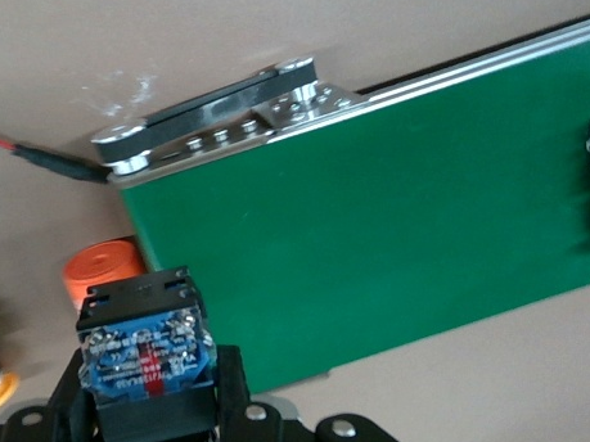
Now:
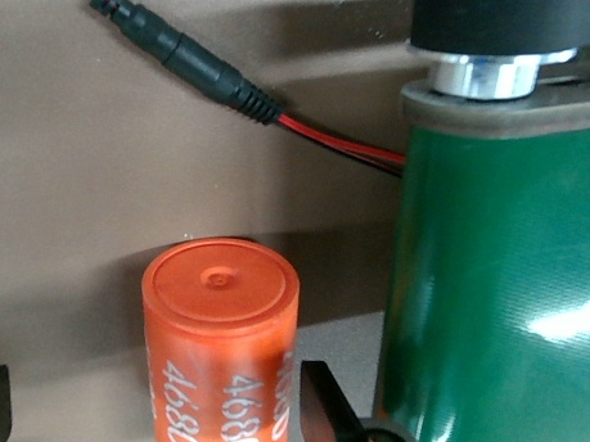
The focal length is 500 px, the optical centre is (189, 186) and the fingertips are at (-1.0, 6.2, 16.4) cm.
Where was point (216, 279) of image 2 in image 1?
[97, 260]
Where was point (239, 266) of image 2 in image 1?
[108, 252]
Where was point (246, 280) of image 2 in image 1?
[108, 258]
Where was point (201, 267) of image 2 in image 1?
[92, 256]
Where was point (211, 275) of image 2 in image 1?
[95, 259]
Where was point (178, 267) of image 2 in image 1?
[81, 258]
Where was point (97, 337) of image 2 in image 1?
[61, 301]
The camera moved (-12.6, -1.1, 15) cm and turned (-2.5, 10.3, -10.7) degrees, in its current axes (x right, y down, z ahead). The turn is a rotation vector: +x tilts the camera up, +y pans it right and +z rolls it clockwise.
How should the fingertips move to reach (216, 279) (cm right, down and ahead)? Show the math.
Match in image 1: (97, 260)
Lens distortion: small
With the camera's turn undone = (97, 260) rotated by (2.5, -10.3, 10.7) degrees = (-10, 213)
Shift in x = -10 - 216 = -226 px
Pixels from centre = -10 - 189 = -199 px
Depth = (focal length · move right - pixels from centre · move ahead) / shift = (500 · (-12.6) - (-199) · 15) / (-226) = (-6300 - (-2985)) / (-226) = -3315 / (-226) = 14.7 cm
Right of the camera = (x - centre x) · depth / focal length = (216 - 189) · 14.7 / 500 = 0.8 cm
Down from the camera = (y - centre y) · depth / focal length = (279 - 186) · 14.7 / 500 = 2.7 cm
Offset = (right, down, depth) - fingertips = (0.8, 2.7, 14.7) - (-1.0, 6.2, 16.4) = (1.8, -3.5, -1.7) cm
Between the fingers? no
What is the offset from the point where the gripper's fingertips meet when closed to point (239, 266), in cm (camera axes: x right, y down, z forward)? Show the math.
Match in image 1: (108, 252)
Lens distortion: small
With the camera's turn undone = (108, 252) rotated by (2.5, -10.3, 10.7) degrees = (3, 207)
Shift in x = 3 - 239 = -236 px
Pixels from centre = 3 - 189 = -186 px
Depth = (focal length · move right - pixels from centre · move ahead) / shift = (500 · (-12.6) - (-186) · 15) / (-236) = (-6300 - (-2790)) / (-236) = -3510 / (-236) = 14.9 cm
Right of the camera = (x - centre x) · depth / focal length = (239 - 189) · 14.9 / 500 = 1.5 cm
Down from the camera = (y - centre y) · depth / focal length = (266 - 186) · 14.9 / 500 = 2.4 cm
Offset = (right, down, depth) - fingertips = (1.5, 2.4, 14.9) - (-1.0, 6.2, 16.4) = (2.5, -3.8, -1.5) cm
Between the fingers? no
